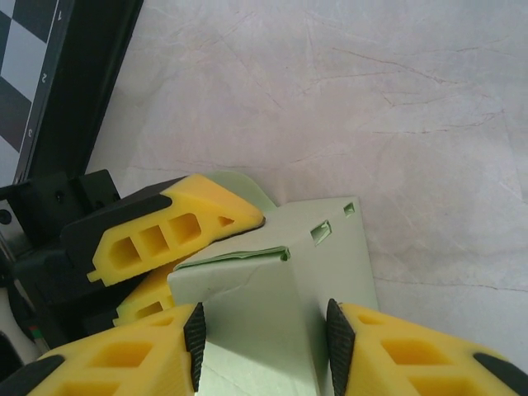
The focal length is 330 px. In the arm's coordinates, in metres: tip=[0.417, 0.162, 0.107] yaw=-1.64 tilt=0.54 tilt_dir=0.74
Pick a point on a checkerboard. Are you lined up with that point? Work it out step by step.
Checkerboard: pixel (28, 21)
Spot straight below the gripper: (265, 321)
Offset right in the image ≈ -0.187 m
Offset up in the image ≈ 0.140 m
Image right, in the arm's axes = (cos(yaw), sin(yaw)) = (cos(-1.64), sin(-1.64)) = (-0.069, -0.998)
Image up, in the arm's axes = (-sin(yaw), cos(yaw)) = (0.998, -0.069)
Move = offset right · image right + offset up · image up = -0.187 · (-0.069, -0.998) + 0.140 · (0.998, -0.069) = (0.153, 0.177) m
New position = tip + move = (0.417, 0.162) + (0.153, 0.177) = (0.570, 0.339) m
Distance to move = √(0.153² + 0.177²) = 0.234 m
Lined up (within 0.02 m)? 0.234 ≥ 0.02, so no
